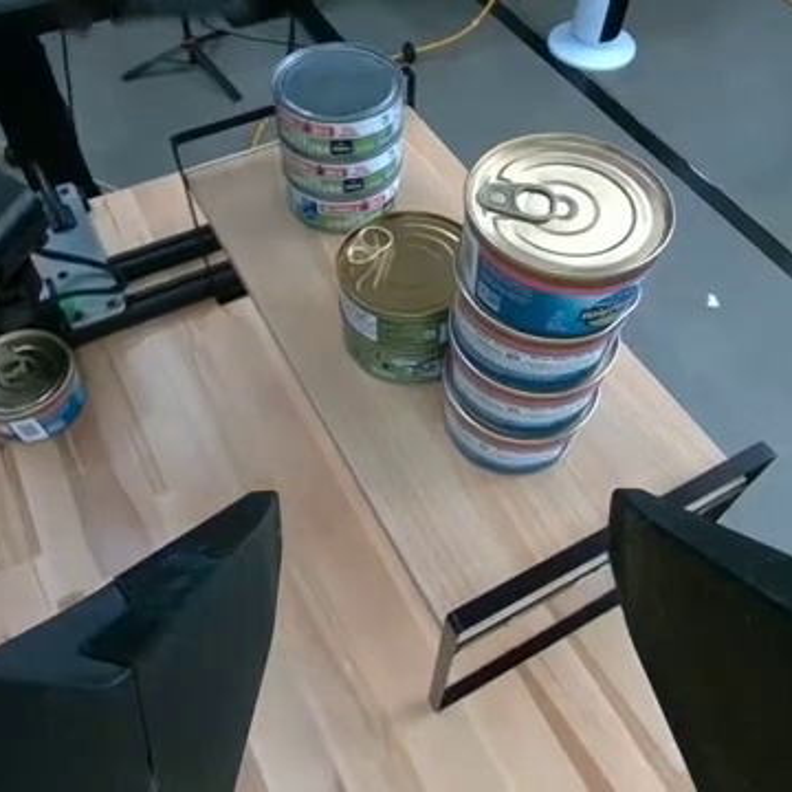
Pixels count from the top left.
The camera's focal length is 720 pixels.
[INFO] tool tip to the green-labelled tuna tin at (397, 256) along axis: 32.5 cm
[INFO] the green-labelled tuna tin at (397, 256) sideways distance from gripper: left: 0.7 cm
